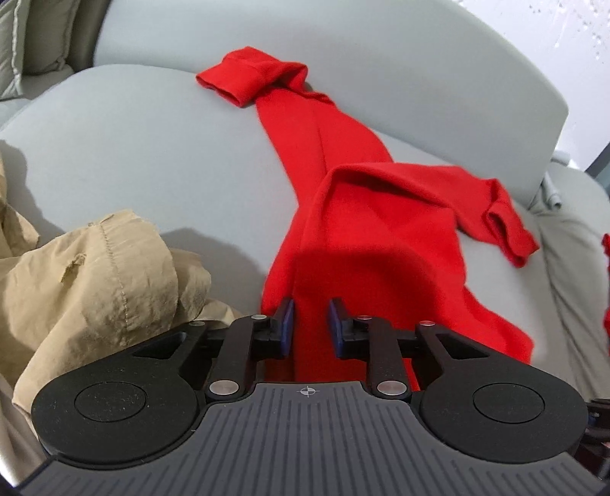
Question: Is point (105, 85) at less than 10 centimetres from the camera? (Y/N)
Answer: N

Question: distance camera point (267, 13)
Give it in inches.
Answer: The camera is 11.4 inches from point (267, 13).

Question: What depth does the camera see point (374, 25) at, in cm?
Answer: Depth: 29.6 centimetres.

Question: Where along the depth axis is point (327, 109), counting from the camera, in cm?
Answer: About 32.5 centimetres from the camera.

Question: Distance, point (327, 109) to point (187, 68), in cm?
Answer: About 21.4 centimetres apart.

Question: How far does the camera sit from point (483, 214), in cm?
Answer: 31.6 centimetres from the camera.

